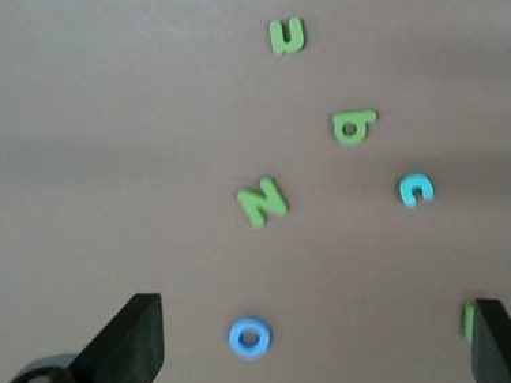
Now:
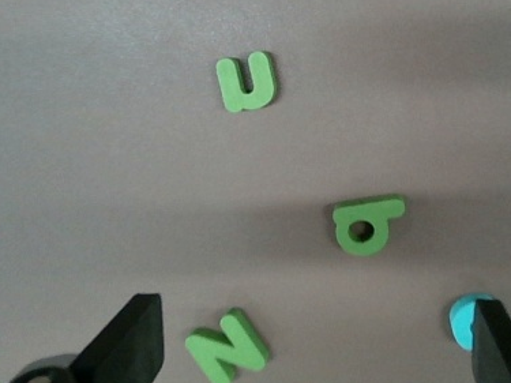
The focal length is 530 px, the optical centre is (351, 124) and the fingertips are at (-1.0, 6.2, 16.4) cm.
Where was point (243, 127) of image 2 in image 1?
[283, 64]
